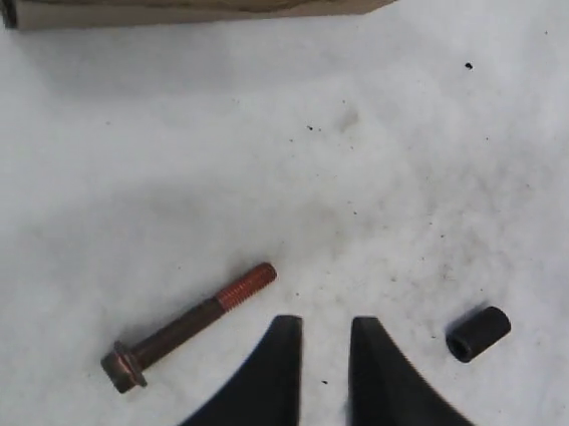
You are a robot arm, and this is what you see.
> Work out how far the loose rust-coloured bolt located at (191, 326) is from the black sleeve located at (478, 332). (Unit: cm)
15.7 cm
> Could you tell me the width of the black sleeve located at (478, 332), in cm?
2.0 cm
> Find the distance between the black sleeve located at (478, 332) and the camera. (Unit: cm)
26.8 cm
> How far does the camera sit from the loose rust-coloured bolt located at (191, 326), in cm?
18.7 cm
